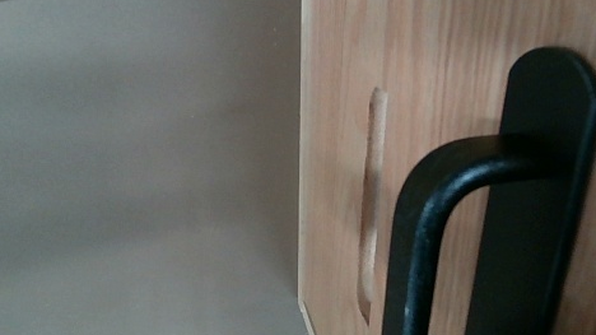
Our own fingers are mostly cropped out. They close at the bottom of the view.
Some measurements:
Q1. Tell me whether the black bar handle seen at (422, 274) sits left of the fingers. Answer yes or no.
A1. No.

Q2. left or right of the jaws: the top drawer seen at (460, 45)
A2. Right.

